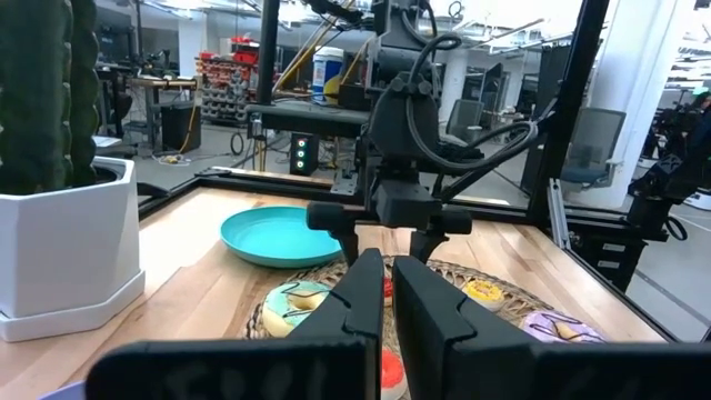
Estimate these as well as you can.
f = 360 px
To grasp the teal plate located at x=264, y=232, the jaws have to slide left.
The gripper's remaining advance to be level with the teal plate is 335mm.
